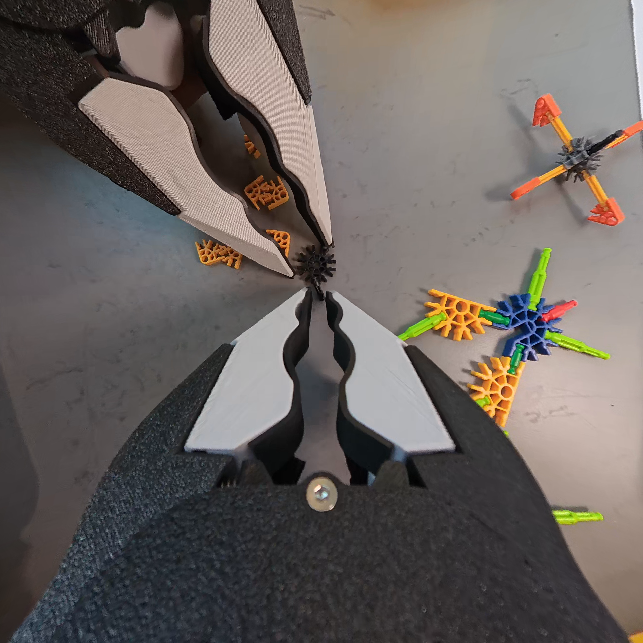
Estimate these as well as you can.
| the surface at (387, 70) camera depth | 17 cm |
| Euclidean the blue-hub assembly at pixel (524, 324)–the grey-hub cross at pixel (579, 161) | 9 cm |
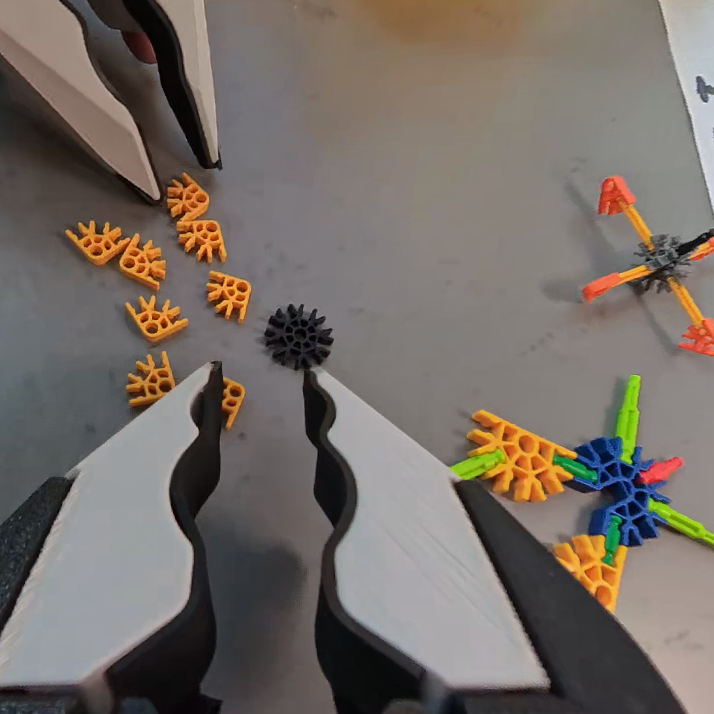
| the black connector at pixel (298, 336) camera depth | 18 cm |
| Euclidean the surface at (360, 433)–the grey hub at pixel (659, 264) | 17 cm |
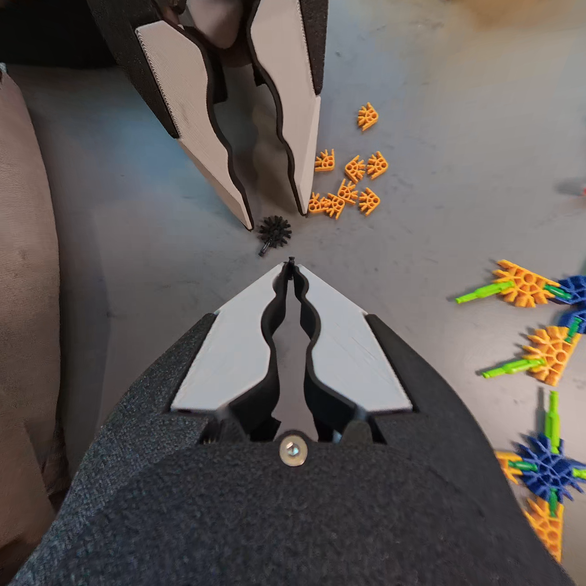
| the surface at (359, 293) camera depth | 17 cm |
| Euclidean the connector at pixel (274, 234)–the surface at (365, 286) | 8 cm |
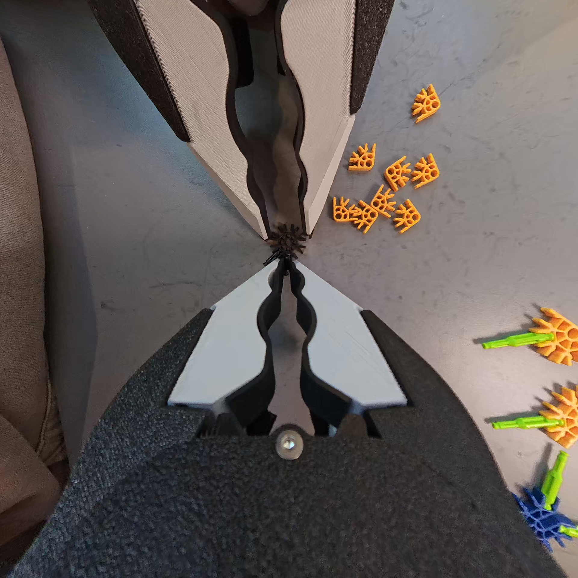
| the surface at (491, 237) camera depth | 15 cm |
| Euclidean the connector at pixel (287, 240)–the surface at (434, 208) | 9 cm |
